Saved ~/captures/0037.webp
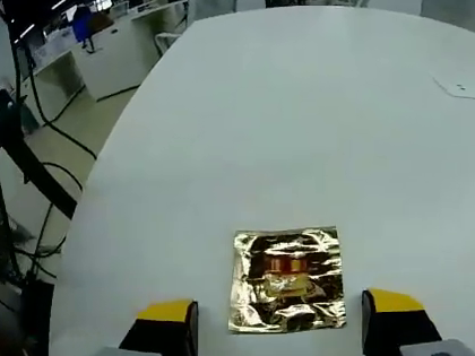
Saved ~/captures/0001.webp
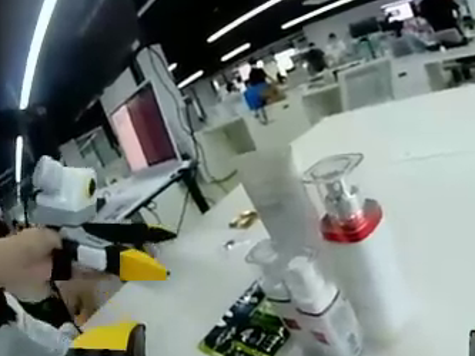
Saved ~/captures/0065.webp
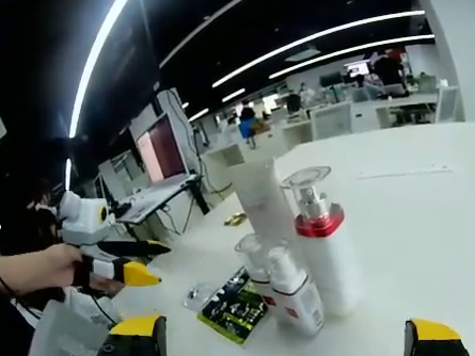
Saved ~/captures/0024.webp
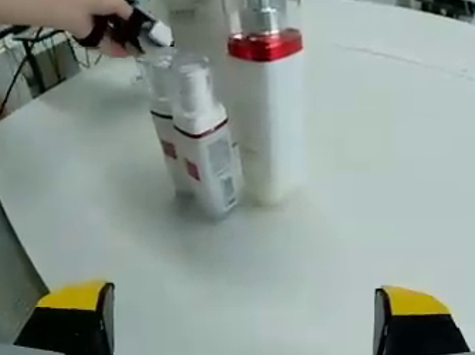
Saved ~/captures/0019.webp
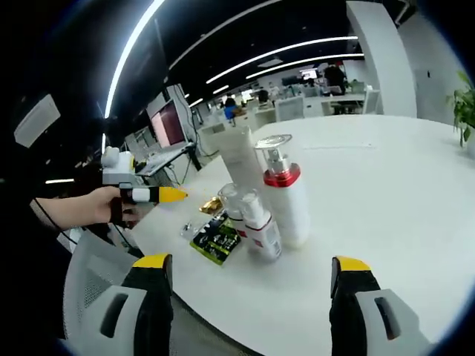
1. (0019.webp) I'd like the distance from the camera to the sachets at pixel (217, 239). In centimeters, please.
29.6 cm
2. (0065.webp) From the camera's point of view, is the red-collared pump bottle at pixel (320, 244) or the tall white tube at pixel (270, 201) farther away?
The tall white tube
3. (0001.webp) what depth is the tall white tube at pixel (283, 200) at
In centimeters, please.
22.1 cm
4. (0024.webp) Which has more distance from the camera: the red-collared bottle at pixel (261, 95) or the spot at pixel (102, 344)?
The red-collared bottle at pixel (261, 95)
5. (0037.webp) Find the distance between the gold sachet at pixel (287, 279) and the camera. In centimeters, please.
12.7 cm
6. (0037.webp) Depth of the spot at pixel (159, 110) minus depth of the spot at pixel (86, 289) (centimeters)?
13.8 cm
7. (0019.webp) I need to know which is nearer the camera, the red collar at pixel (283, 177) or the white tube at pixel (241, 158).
The red collar
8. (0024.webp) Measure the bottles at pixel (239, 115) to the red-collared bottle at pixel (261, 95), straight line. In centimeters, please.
2.5 cm
